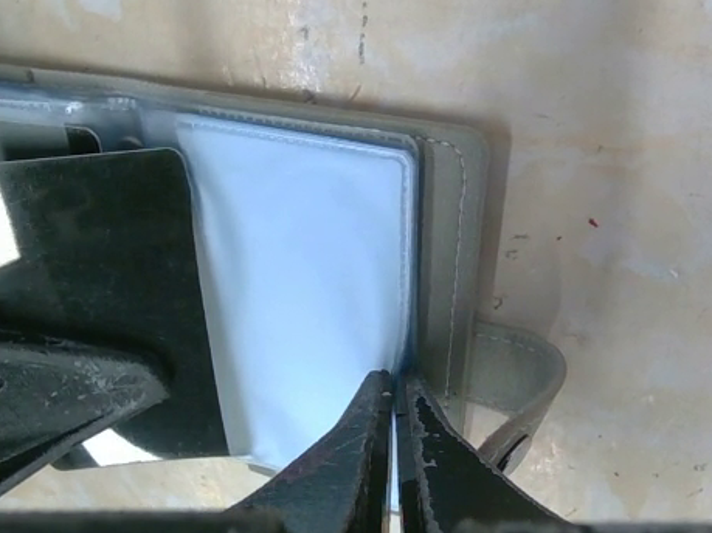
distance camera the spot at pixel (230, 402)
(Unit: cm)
That's 17.2 centimetres.
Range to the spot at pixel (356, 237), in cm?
Around 13.3 centimetres.
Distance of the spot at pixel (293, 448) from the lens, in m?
Looks like 0.171 metres.
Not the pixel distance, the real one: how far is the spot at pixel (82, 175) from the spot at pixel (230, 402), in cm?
Around 6.5 centimetres.
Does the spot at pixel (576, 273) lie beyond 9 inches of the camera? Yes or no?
no
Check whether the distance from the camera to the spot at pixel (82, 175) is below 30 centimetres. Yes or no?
yes
